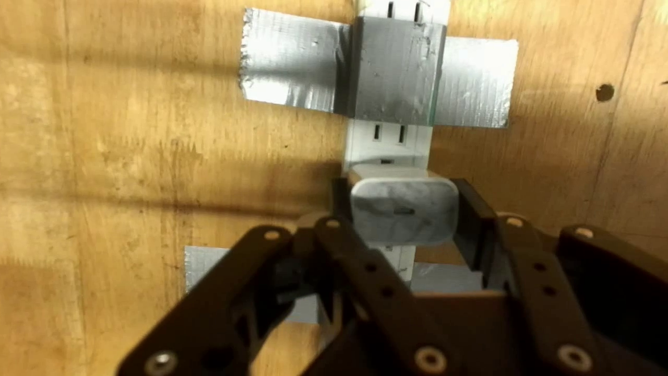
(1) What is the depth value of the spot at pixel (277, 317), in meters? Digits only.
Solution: 0.115
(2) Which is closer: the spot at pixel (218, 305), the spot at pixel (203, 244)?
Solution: spot at pixel (218, 305)
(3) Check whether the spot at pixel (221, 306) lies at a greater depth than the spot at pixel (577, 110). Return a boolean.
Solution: False
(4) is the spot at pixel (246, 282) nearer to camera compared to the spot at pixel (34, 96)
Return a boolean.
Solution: True
